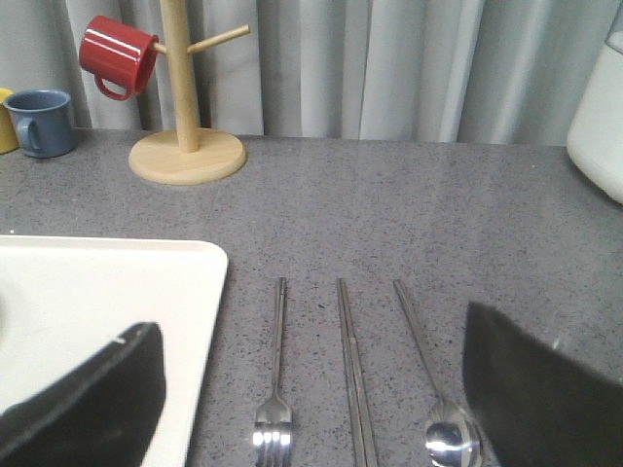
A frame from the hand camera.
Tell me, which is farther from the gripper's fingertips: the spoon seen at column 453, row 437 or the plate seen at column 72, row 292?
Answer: plate
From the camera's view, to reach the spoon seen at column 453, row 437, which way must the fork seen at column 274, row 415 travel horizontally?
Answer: right
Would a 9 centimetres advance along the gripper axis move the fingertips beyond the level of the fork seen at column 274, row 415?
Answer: no
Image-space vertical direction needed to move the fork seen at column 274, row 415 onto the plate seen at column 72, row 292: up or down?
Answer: up
